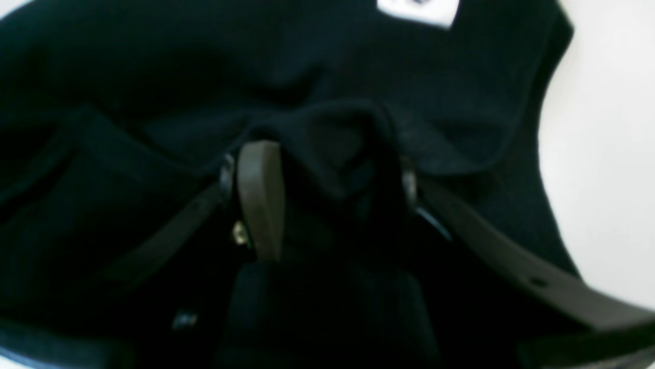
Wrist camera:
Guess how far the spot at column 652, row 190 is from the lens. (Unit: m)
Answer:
0.140 m
